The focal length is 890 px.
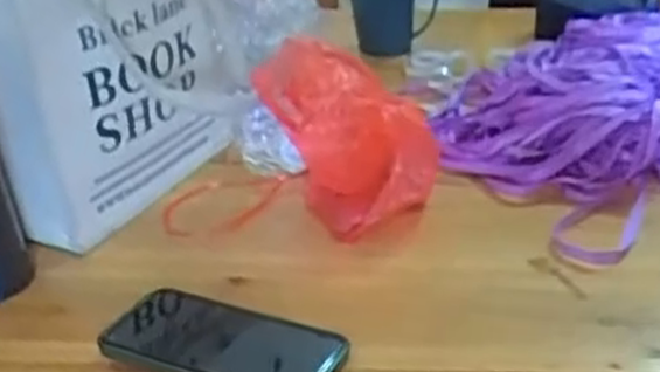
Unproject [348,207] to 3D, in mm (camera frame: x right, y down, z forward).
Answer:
(18, 20, 783)

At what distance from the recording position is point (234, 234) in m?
0.783

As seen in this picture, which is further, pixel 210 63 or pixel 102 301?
pixel 210 63

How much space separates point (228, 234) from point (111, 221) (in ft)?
0.345

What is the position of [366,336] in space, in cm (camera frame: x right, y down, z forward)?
(2.6, 10.8, 63.0)

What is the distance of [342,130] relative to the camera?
0.800 meters

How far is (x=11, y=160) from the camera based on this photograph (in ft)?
2.396

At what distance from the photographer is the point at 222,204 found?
82.6 centimetres

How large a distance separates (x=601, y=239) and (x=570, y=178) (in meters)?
0.070

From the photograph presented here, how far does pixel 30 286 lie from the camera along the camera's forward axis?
2.372ft

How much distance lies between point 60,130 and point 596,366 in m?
0.458

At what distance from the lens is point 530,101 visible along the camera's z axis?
0.838m

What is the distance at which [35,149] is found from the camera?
2.416 ft

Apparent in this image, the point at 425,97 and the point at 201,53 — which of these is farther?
the point at 425,97

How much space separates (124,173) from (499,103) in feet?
1.182

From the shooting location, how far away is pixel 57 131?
2.438 feet

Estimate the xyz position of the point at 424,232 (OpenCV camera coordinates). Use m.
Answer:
(0.082, 0.040, 0.756)

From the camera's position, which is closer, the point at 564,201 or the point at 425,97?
the point at 564,201

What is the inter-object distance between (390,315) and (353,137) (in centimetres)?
19.7

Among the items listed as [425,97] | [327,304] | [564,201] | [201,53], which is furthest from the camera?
[425,97]

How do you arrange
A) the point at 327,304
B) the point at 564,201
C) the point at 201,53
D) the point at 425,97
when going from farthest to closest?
the point at 425,97 > the point at 201,53 > the point at 564,201 > the point at 327,304

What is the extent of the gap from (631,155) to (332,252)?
0.285m

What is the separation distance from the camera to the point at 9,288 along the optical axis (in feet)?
2.406
